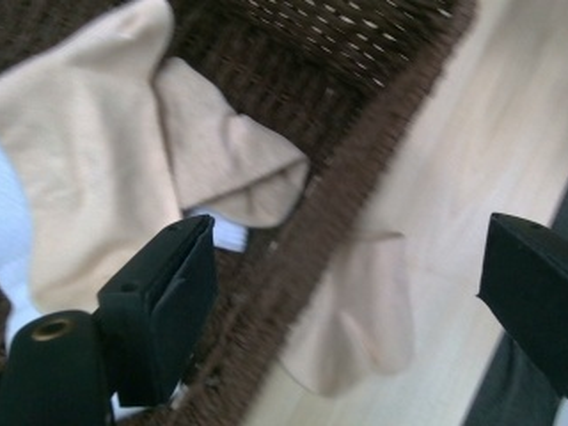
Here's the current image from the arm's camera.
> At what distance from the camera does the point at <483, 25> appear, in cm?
28.2 cm
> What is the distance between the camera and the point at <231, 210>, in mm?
224 mm
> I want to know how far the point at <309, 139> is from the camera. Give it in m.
0.249 m
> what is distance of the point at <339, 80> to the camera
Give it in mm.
250 mm
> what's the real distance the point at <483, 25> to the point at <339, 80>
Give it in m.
0.133 m
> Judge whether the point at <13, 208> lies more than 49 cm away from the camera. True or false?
False
